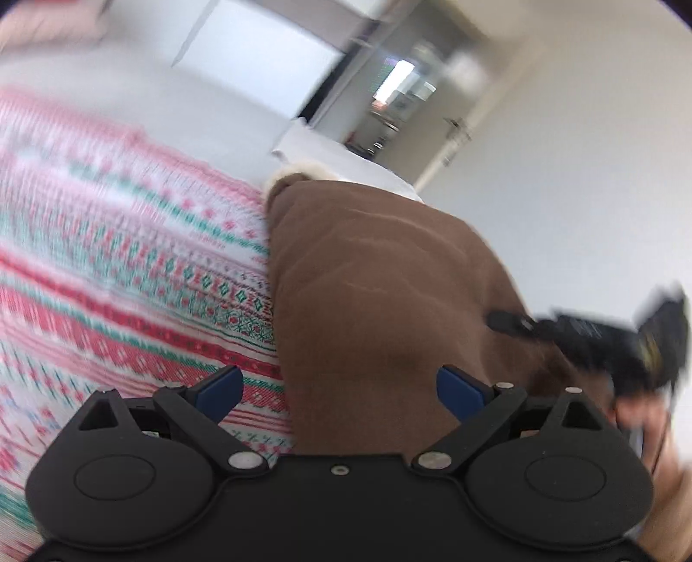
- Depth to the surface at <105, 98>, please.
- 1.3 feet
- Estimate depth: the surface at <405, 158>.
- 7.2 feet
- i need the depth for the surface at <401, 162>
- 7.3 feet
- How far is the surface at <379, 169> away from the surface at <120, 170>?
- 3.7 feet
- what depth is the surface at <555, 212> at
- 4.2 feet
